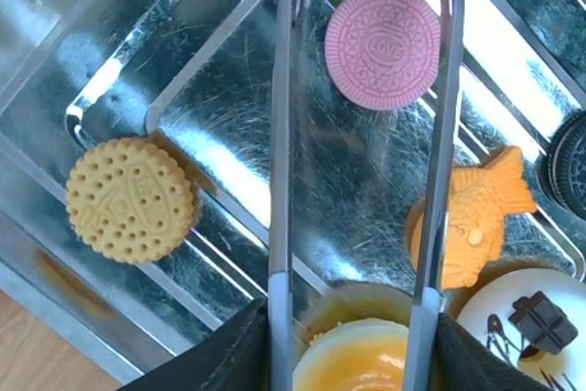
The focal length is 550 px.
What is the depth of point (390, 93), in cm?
21.0
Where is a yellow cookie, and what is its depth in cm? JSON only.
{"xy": [129, 188], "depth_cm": 21.0}
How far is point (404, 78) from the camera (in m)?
0.21
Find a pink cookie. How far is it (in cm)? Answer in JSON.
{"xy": [381, 47], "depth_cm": 20.6}
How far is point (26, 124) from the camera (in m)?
0.21
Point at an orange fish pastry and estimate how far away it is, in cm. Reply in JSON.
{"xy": [490, 194], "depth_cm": 21.5}
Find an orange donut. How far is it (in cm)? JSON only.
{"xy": [347, 375], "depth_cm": 21.2}
